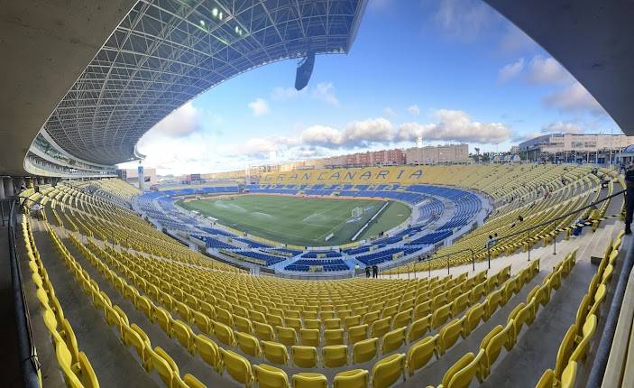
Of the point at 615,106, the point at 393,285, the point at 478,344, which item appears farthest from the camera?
the point at 393,285

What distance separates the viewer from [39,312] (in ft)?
13.0

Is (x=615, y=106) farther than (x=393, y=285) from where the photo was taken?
No

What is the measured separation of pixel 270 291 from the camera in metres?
8.50

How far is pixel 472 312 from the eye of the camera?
3.86 metres

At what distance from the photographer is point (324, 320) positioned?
17.0ft

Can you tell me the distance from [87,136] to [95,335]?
39629 millimetres

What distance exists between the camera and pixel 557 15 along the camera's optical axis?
3.23 m

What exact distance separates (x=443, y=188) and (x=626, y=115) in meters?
42.9

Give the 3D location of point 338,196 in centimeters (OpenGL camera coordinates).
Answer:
(504, -52, -5984)

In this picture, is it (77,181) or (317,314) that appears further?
(77,181)

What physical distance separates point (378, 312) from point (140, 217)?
3077 centimetres

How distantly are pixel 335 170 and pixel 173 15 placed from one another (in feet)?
214

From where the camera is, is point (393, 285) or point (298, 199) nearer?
point (393, 285)

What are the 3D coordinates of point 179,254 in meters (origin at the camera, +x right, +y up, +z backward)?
(-7.78, -3.43, -14.51)

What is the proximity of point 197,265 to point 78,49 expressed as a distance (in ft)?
39.2

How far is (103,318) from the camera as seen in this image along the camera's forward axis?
173 inches

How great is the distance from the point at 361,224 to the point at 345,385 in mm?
32403

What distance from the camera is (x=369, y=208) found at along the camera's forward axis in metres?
43.9

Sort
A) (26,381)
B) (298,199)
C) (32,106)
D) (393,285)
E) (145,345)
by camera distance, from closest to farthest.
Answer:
1. (26,381)
2. (145,345)
3. (32,106)
4. (393,285)
5. (298,199)

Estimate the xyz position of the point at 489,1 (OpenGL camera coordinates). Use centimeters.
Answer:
(223, 249, -332)

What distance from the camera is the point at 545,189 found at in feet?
75.2

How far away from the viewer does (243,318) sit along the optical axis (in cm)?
479
